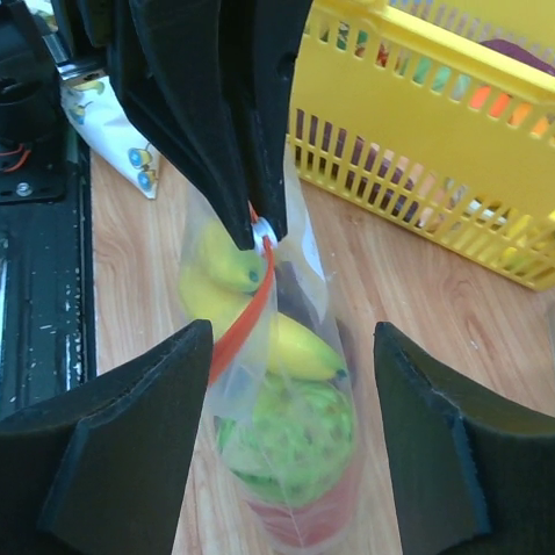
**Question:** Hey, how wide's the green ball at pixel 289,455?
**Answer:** I'd say 6.9 cm.

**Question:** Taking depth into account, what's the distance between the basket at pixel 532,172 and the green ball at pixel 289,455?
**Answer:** My estimate is 28.6 cm.

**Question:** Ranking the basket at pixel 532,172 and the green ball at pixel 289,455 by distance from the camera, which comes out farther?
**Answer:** The basket is the more distant one.

